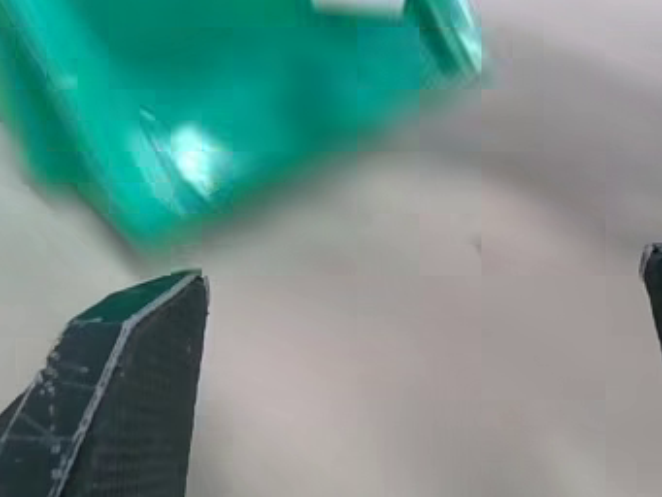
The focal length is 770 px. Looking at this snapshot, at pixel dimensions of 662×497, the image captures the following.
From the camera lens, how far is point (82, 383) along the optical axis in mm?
69

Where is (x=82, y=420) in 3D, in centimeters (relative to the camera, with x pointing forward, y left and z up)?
(6.5, 2.1, -1.4)

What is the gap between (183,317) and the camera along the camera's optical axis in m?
0.091

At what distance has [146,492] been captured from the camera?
0.247ft

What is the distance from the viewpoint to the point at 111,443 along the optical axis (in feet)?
0.222

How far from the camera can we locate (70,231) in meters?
0.209

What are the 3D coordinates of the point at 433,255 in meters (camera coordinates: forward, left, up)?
(0.203, -0.027, -0.002)

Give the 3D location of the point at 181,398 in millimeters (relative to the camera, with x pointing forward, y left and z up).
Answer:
(88, 17, -17)

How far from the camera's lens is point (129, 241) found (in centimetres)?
20.6

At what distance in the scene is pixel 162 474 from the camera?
8.0cm

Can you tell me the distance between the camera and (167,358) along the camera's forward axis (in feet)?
0.276

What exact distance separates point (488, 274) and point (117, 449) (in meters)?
0.139

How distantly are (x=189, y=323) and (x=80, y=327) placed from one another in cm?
1.9

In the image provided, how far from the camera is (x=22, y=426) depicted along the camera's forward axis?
0.214ft
